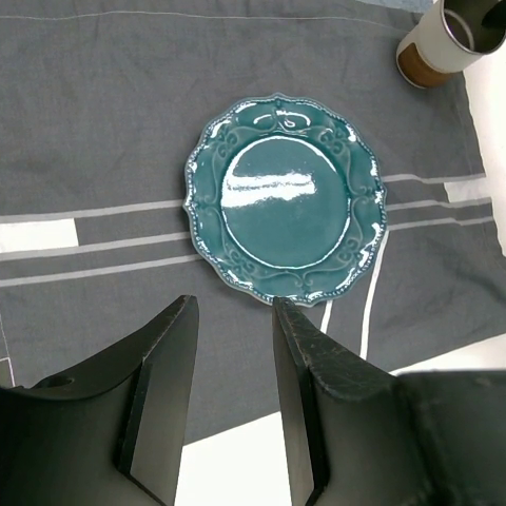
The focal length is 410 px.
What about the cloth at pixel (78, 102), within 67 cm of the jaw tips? yep
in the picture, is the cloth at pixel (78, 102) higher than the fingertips yep
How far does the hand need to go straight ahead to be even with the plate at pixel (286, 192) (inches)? 8.8 in
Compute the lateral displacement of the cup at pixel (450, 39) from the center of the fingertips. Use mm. right by 201 mm
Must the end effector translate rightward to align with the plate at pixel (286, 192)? yep
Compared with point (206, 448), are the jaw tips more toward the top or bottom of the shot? top
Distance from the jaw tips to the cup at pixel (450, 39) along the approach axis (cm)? 32.8 cm
